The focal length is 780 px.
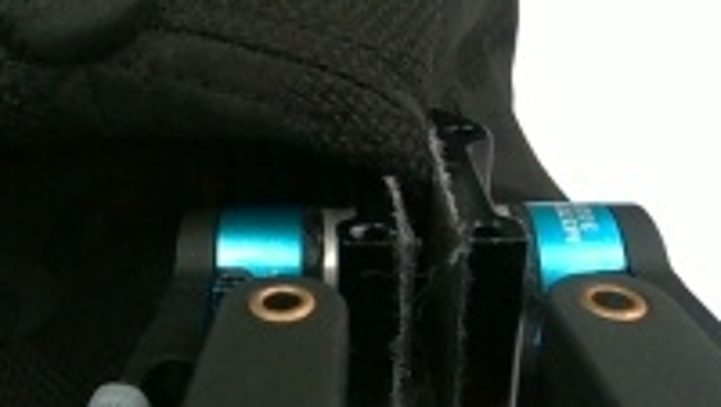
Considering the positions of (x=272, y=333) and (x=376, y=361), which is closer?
(x=272, y=333)

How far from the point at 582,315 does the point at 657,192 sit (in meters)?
0.185

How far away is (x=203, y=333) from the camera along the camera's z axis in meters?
0.076

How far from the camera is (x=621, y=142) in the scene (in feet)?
0.851

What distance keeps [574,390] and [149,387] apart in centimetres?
3.7

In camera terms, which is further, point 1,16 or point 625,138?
point 625,138

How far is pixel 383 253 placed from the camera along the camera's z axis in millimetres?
84

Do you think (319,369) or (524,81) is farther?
(524,81)

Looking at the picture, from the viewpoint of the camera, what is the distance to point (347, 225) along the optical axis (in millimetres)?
88

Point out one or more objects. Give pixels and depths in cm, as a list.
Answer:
- cap [95,30]: 7.7 cm

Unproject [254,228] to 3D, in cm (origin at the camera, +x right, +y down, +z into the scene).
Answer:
(-1.2, 0.3, 8.6)

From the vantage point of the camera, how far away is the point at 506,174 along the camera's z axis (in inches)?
4.35

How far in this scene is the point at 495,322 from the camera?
8.4 centimetres

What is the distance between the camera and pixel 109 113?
0.071 metres

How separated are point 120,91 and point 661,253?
0.058 metres

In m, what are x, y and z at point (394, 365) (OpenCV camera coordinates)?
(0.004, 0.018, 0.090)

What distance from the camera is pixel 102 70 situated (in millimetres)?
79

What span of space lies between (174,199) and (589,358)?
5.2 cm
